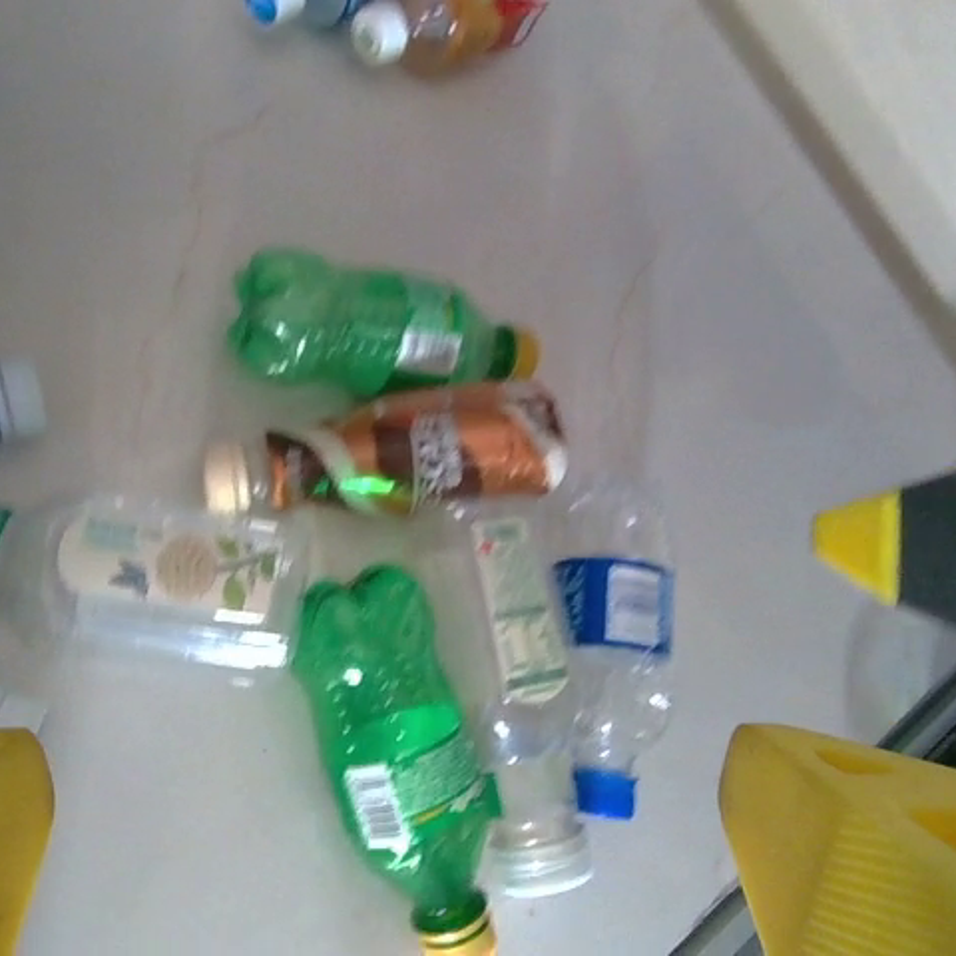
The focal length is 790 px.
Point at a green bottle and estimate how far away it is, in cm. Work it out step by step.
Location: (373, 333)
Edge pixels: (371, 396), (397, 271)
Apparent size = sqrt((397 - 371)**2 + (396 - 271)**2) = 128 px
Actual size ~ 5.9 cm
Depth = focal length * actual size / apparent size = 790 * 5.9 / 128 = 36.4 cm
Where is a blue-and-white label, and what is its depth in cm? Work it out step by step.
Location: (616, 598)
Edge pixels: (613, 560), (613, 644)
Apparent size = 644 - 560 = 84 px
Actual size ~ 3.8 cm
Depth = focal length * actual size / apparent size = 790 * 3.8 / 84 = 35.7 cm
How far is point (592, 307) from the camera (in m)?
0.48
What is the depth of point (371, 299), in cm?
35.4
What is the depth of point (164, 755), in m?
0.32
